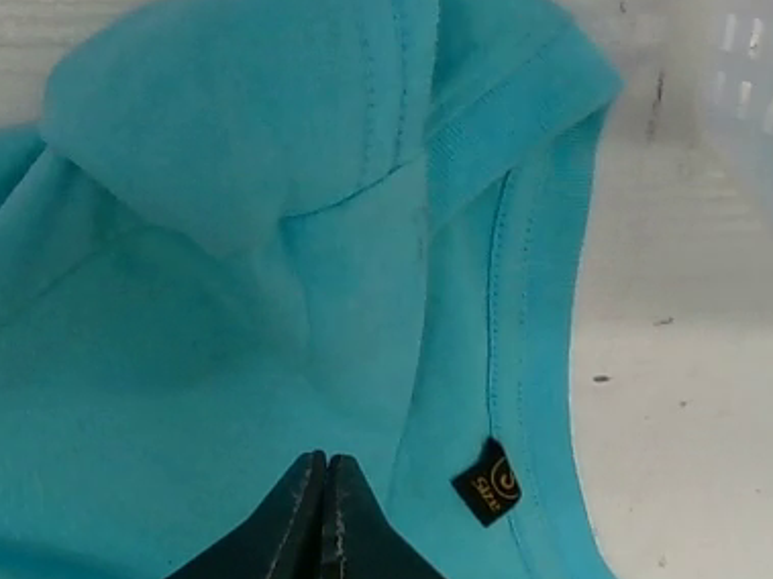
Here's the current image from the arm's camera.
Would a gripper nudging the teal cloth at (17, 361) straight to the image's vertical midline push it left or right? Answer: right
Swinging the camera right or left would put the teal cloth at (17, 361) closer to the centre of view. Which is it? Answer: left
